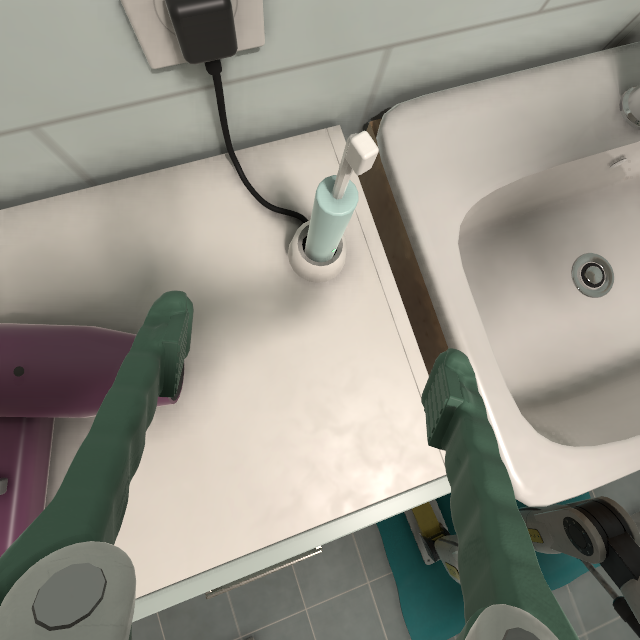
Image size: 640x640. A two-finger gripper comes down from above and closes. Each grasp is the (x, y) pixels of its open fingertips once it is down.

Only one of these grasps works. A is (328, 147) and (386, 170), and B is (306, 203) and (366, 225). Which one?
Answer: A

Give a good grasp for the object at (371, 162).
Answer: [[319, 166], [382, 188]]

